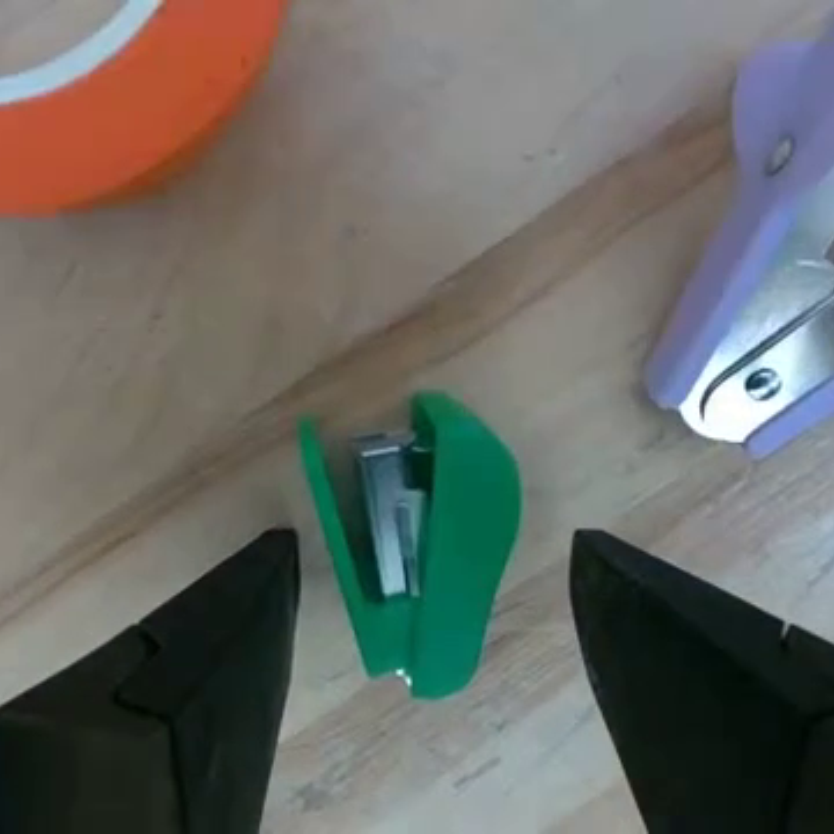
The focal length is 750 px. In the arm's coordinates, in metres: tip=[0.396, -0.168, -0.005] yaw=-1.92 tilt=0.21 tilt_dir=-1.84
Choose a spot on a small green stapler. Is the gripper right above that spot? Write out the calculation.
Small green stapler: at (415, 552)
Spot straight below the gripper: (427, 555)
Gap right in the picture ≈ -0.007 m
Gap up in the picture ≈ 0.010 m
Picture right, in the arm's axes = (cos(yaw), sin(yaw)) = (cos(-1.92), sin(-1.92)) = (-0.342, -0.940)
Picture up, in the arm's axes = (-sin(yaw), cos(yaw)) = (0.940, -0.342)
Move = gap right * picture right + gap up * picture up = -0.007 * (-0.342, -0.940) + 0.010 * (0.940, -0.342) = (0.012, 0.003) m
Target = tip + move = (0.396, -0.168) + (0.012, 0.003) = (0.408, -0.165) m
Distance to move = sqrt(0.012^2 + 0.003^2) = 0.012 m
Lined up (within 0.02 m)? 0.012 < 0.02, so yes
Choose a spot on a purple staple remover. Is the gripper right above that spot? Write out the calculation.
Purple staple remover: at (814, 255)
Spot straight below the gripper: (427, 555)
Gap right in the picture ≈ 0.038 m
Gap up in the picture ≈ 0.045 m
Picture right, in the arm's axes = (cos(yaw), sin(yaw)) = (cos(-1.92), sin(-1.92)) = (-0.342, -0.940)
Picture up, in the arm's axes = (-sin(yaw), cos(yaw)) = (0.940, -0.342)
Move = gap right * picture right + gap up * picture up = 0.038 * (-0.342, -0.940) + 0.045 * (0.940, -0.342) = (0.029, -0.051) m
Target = tip + move = (0.396, -0.168) + (0.029, -0.051) = (0.425, -0.219) m
Distance to move = sqrt(0.029^2 + (-0.051)^2) = 0.059 m
Lined up (within 0.02 m)? 0.059 >= 0.02, so no
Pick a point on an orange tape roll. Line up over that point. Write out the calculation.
Orange tape roll: at (5, 93)
Spot straight below the gripper: (427, 555)
Gap right in the picture ≈ -0.044 m
Gap up in the picture ≈ 0.060 m
Picture right, in the arm's axes = (cos(yaw), sin(yaw)) = (cos(-1.92), sin(-1.92)) = (-0.342, -0.940)
Picture up, in the arm's axes = (-sin(yaw), cos(yaw)) = (0.940, -0.342)
Move = gap right * picture right + gap up * picture up = -0.044 * (-0.342, -0.940) + 0.060 * (0.940, -0.342) = (0.071, 0.021) m
Target = tip + move = (0.396, -0.168) + (0.071, 0.021) = (0.467, -0.147) m
Distance to move = sqrt(0.071^2 + 0.021^2) = 0.074 m
Lined up before moving (within 0.02 m)? 0.074 >= 0.02, so no
